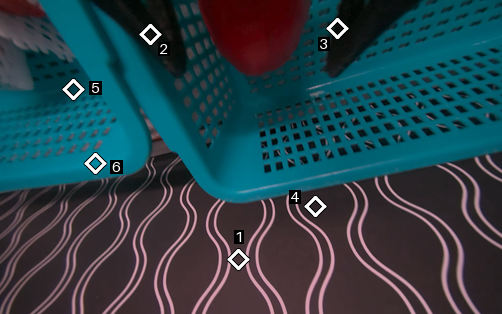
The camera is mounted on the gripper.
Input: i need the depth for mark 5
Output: 0.184 metres or so.
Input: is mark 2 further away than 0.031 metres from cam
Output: yes
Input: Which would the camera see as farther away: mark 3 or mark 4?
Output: Mark 4 is the more distant one.
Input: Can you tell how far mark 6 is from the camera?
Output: Somewhere near 0.118 metres.
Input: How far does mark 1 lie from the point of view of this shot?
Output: It's about 0.148 metres away.
